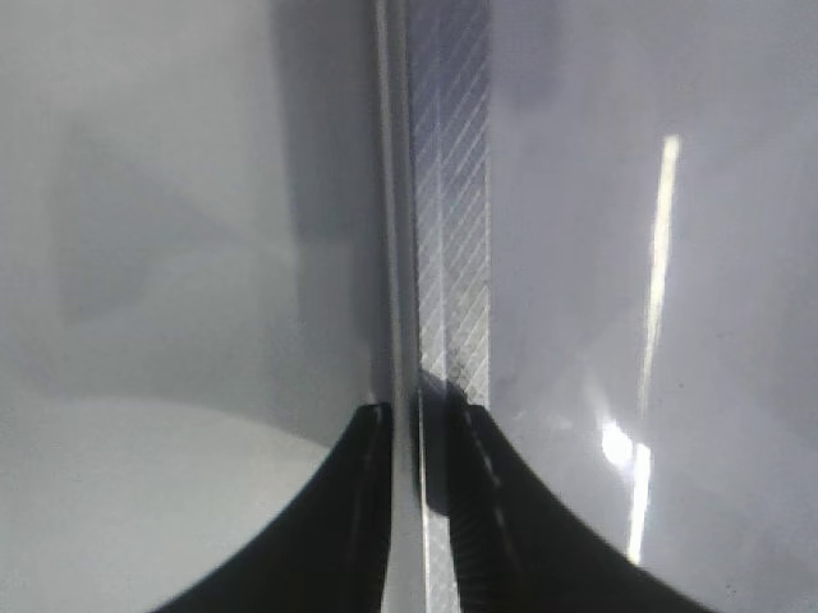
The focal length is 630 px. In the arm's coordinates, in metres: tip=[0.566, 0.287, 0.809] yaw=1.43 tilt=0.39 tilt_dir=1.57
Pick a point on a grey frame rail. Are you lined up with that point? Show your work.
Grey frame rail: pixel (399, 198)
Going straight down, the gripper lands at: (414, 456)
Offset right in the picture ≈ 0.000 m
Offset up in the picture ≈ 0.049 m
Picture right, in the arm's axes = (cos(yaw), sin(yaw)) = (cos(1.43), sin(1.43)) = (0.140, 0.990)
Picture up, in the arm's axes = (-sin(yaw), cos(yaw)) = (-0.990, 0.140)
Move = offset right * picture right + offset up * picture up = 0.000 * (0.140, 0.990) + 0.049 * (-0.990, 0.140) = (-0.049, 0.007) m
Target = tip + move = (0.566, 0.287) + (-0.049, 0.007) = (0.517, 0.294) m
Length of the move = sqrt((-0.049)^2 + 0.007^2) = 0.049 m
Lined up (within 0.02 m)? 0.049 >= 0.02, so no
